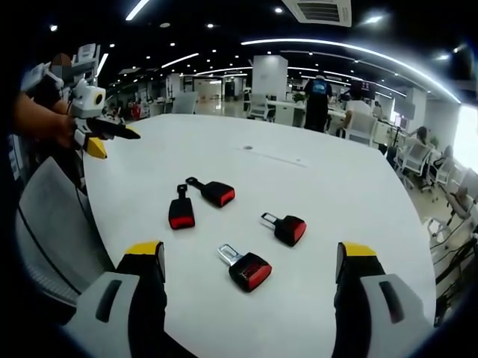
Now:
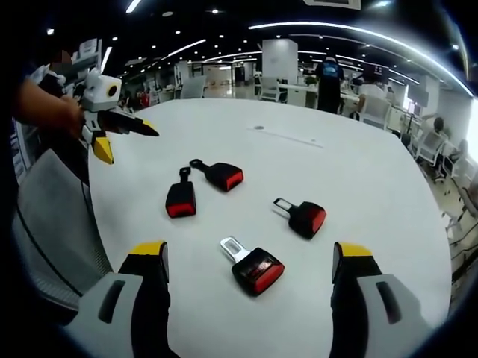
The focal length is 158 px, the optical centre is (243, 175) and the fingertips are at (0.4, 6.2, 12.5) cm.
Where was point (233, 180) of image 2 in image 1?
[226, 197]
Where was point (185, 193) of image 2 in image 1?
[185, 208]
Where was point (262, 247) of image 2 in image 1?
[253, 252]
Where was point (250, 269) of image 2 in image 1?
[244, 269]
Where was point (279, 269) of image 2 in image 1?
[268, 269]
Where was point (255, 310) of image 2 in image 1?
[247, 305]
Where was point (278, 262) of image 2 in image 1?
[267, 264]
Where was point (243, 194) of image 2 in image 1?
[235, 209]
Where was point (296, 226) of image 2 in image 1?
[280, 236]
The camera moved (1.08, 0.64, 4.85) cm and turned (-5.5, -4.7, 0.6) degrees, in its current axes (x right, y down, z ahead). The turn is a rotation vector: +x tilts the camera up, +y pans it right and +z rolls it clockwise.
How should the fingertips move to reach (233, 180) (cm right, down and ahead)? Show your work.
In image 1: (226, 197)
Lens distortion: small
Without the rotation = (226, 197) rotated by (5.5, 4.7, -0.6) degrees = (239, 182)
Shift in x = 239 - 233 = 6 px, too small to triangulate
Depth ≈ 30.8 cm
Right of the camera = (x - centre x) × depth / focal length = (233 - 243) × 30.8 / 158 = -1.9 cm
Down from the camera = (y - centre y) × depth / focal length = (180 - 175) × 30.8 / 158 = 1.0 cm
From the fingertips = (right, down, depth) - fingertips = (-1.9, 1.0, 30.8) - (0.4, 6.2, 12.5) = (-2.3, -5.2, 18.3) cm
Would the fingertips close on that exact spot? no
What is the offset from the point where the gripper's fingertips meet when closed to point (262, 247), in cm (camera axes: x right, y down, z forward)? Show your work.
In image 1: (253, 252)
Lens distortion: too large to triangulate
Depth ≈ 21.0 cm
Right of the camera ≈ 2.7 cm
Down from the camera ≈ 10.4 cm
From the fingertips = (right, down, depth) - fingertips = (2.7, 10.4, 21.0) - (0.4, 6.2, 12.5) = (2.3, 4.2, 8.5) cm
Would the fingertips close on that exact spot? no
